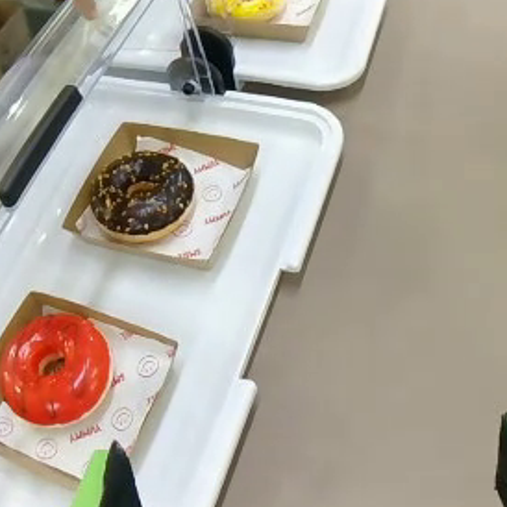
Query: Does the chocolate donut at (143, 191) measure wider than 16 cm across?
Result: No.
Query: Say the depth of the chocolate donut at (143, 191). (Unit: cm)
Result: Around 58.5 cm.
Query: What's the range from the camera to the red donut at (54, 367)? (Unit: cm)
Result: Roughly 50.2 cm from the viewpoint.
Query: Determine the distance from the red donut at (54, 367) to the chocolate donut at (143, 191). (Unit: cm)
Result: 17.5 cm
